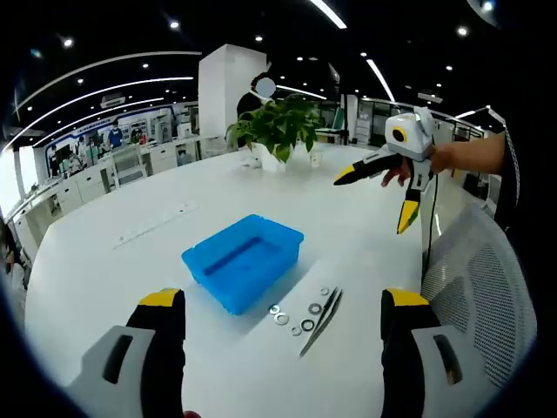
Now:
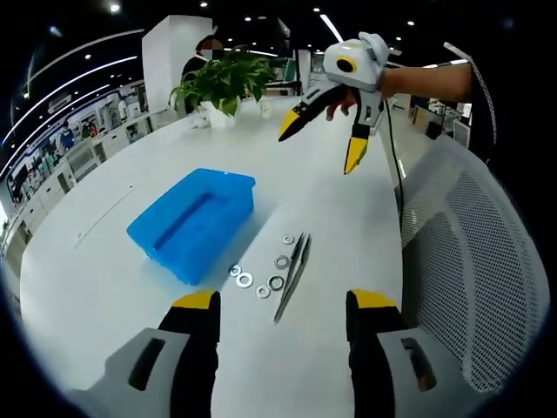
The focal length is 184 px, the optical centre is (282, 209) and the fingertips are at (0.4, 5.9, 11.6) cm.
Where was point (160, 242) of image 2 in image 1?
[210, 271]
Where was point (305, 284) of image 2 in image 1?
[331, 329]
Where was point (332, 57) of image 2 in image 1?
[388, 127]
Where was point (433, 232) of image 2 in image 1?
[449, 295]
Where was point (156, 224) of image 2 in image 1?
[209, 255]
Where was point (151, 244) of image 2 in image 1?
[202, 271]
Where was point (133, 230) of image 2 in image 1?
[188, 256]
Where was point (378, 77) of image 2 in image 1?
[425, 146]
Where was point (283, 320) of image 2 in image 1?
[307, 355]
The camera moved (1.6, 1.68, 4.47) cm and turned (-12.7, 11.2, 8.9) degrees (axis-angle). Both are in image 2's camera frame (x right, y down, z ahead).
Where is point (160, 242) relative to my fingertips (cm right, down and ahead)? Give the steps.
Same point in image 1: (210, 271)
Lens distortion: too large to triangulate
Estimated depth ≈ 22.7 cm
Right of the camera ≈ -18.1 cm
Down from the camera ≈ 4.9 cm
From the fingertips = (right, down, depth) − fingertips = (-18.1, 4.9, 22.7) − (0.4, 5.9, 11.6) = (-18.5, -1.0, 11.1) cm
Between the fingers? no
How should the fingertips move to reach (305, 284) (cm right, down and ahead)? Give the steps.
Same point in image 1: (331, 329)
Lens distortion: too large to triangulate
Estimated depth ≈ 19.0 cm
Right of the camera ≈ 2.5 cm
Down from the camera ≈ 8.3 cm
From the fingertips = (right, down, depth) − fingertips = (2.5, 8.3, 19.0) − (0.4, 5.9, 11.6) = (2.1, 2.4, 7.4) cm
Between the fingers? no
